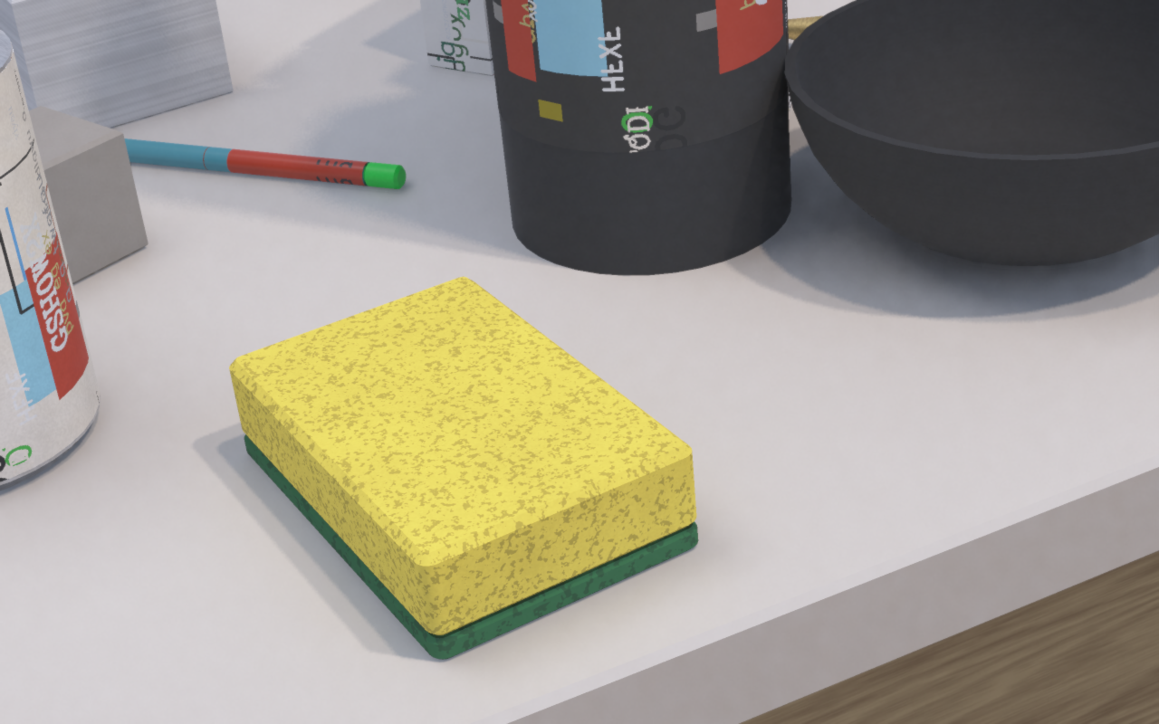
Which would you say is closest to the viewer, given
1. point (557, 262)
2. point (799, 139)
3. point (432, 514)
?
point (432, 514)

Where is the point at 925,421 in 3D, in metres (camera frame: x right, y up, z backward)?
(0.088, -0.015, -0.490)

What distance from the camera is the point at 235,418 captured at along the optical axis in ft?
1.708

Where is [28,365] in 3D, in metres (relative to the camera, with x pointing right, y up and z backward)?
(-0.139, -0.001, -0.488)

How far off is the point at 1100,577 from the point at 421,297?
100.3cm

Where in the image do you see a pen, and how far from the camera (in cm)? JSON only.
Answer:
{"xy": [266, 164], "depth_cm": 64.8}

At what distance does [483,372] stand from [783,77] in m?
0.154

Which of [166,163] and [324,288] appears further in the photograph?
[166,163]

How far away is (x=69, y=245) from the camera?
59.0 cm

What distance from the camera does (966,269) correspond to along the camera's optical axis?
1.823 feet

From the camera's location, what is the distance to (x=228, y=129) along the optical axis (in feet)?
2.266

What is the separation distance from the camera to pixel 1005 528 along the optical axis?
1.484 feet

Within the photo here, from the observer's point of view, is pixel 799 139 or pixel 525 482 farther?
pixel 799 139

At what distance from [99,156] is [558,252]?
144 millimetres

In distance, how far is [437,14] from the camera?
71.0 cm

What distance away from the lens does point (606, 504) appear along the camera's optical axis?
431 mm

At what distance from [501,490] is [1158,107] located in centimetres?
27.5

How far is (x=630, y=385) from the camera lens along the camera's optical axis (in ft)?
1.698
